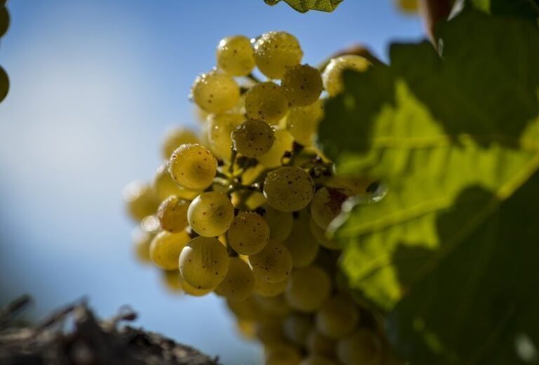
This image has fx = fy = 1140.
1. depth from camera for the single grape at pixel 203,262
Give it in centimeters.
28.6 cm.
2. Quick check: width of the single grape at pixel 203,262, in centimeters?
1.3 cm.
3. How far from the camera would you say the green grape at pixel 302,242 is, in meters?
0.309 m.
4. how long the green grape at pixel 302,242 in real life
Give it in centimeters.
1.5 cm.
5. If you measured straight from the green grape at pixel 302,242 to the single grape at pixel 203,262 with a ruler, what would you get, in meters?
0.035 m.
